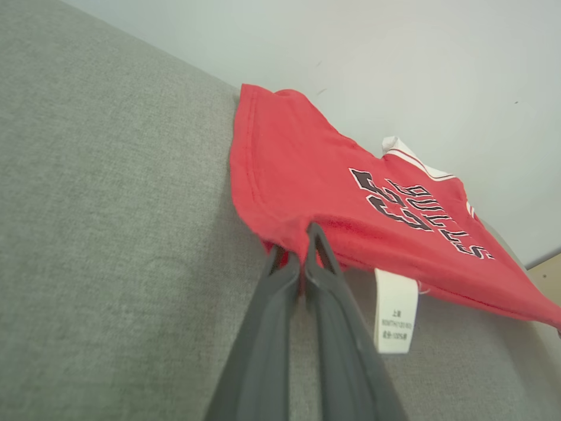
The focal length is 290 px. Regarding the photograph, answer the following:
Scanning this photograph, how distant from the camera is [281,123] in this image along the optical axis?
0.893ft

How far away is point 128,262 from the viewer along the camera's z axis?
13.0 cm

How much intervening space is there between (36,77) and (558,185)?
1.14m

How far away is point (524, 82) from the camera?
55.4cm

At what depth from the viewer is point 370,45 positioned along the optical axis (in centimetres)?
47.4

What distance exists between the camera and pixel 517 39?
49.4 cm

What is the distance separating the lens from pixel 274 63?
476mm

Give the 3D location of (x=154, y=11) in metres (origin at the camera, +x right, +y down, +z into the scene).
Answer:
(-0.174, -0.275, 0.402)

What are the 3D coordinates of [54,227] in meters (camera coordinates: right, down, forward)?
(-0.097, 0.007, 0.122)

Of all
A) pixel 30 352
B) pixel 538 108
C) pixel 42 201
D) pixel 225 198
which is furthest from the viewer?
pixel 538 108

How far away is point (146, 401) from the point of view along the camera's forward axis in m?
0.10

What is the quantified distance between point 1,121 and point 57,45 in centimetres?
9.5

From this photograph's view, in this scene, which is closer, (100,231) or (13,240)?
(13,240)

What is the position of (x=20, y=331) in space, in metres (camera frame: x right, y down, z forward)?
(-0.090, 0.042, 0.096)

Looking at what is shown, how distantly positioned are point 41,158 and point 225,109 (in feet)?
0.53

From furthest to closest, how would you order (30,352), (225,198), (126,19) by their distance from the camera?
(126,19) → (225,198) → (30,352)

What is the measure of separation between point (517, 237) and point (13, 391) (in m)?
1.29

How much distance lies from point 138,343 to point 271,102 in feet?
0.84

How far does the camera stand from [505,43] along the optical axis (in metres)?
0.50

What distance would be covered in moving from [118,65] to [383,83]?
0.45 meters

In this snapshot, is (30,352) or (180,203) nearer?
(30,352)

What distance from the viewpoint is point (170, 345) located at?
11.9cm

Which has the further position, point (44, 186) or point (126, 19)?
point (126, 19)
